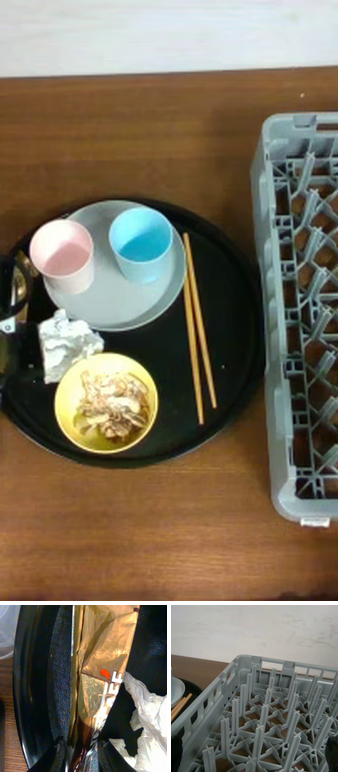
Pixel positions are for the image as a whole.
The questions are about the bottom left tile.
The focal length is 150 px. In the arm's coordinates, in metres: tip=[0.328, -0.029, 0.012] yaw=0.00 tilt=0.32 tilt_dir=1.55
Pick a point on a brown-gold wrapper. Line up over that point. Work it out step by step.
Brown-gold wrapper: pixel (101, 656)
Spot straight below the gripper: (82, 742)
Error right in the image ~ 0.009 m
Error up in the image ~ 0.051 m
Image right, in the arm's axes = (cos(yaw), sin(yaw)) = (cos(0.00), sin(0.00)) = (1.000, 0.000)
Image up, in the arm's axes = (-sin(yaw), cos(yaw)) = (0.000, 1.000)
Move = error right * image right + error up * image up = 0.009 * (1.000, 0.000) + 0.051 * (0.000, 1.000) = (0.009, 0.051) m
New position = tip + move = (0.328, -0.029) + (0.009, 0.051) = (0.337, 0.022) m
Distance to move = sqrt(0.009**2 + 0.051**2) = 0.052 m
Lined up to begin with (within 0.02 m)? 0.052 >= 0.02, so no
